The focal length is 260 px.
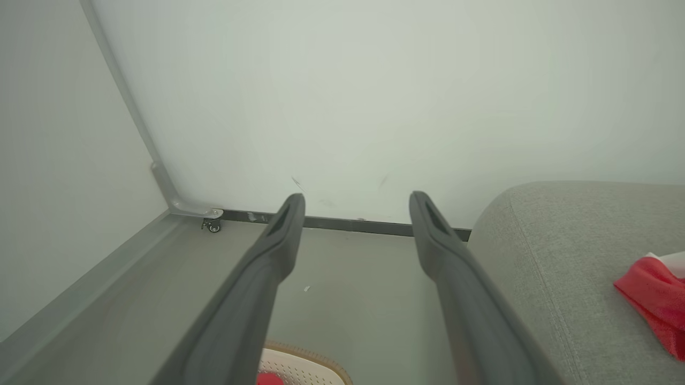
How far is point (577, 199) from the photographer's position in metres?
0.331

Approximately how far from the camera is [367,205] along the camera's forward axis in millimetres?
751

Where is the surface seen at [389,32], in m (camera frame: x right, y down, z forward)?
(0.093, -0.361, 0.516)

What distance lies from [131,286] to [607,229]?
1.032 metres

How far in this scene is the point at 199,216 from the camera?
2.970 ft

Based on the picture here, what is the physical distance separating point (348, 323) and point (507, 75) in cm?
61.3

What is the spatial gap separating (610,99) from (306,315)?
772 mm

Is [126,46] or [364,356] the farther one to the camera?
[126,46]

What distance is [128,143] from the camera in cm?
77.9

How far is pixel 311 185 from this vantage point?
2.497 ft

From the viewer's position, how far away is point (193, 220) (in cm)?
94.1

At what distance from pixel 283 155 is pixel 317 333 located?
0.463 metres

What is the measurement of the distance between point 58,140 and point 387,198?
33.07 inches

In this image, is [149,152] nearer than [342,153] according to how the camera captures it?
No

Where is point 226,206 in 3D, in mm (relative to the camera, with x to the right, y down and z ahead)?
(-387, -27, 884)

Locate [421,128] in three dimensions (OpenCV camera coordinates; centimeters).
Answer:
(18.2, -19.7, 60.3)

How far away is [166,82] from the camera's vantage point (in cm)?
69.5

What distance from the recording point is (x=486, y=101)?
0.540 metres

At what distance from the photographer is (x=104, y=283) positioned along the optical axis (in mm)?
726

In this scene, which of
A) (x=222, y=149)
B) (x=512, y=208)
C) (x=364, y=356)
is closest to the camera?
(x=512, y=208)

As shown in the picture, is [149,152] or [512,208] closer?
[512,208]

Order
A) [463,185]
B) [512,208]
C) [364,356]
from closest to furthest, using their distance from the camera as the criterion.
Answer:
[512,208]
[364,356]
[463,185]

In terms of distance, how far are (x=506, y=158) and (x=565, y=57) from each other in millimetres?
209
